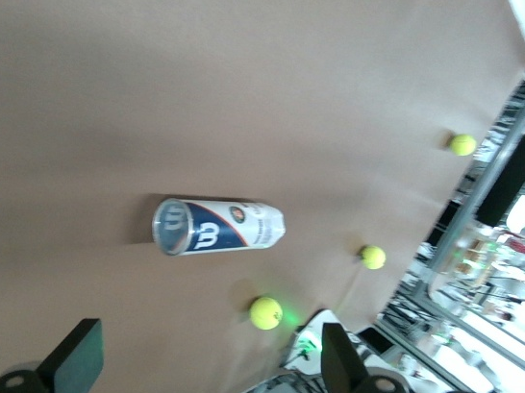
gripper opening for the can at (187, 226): 7 cm
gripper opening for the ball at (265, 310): 7 cm
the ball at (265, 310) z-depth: 78 cm
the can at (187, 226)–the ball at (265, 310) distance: 38 cm
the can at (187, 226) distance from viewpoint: 48 cm
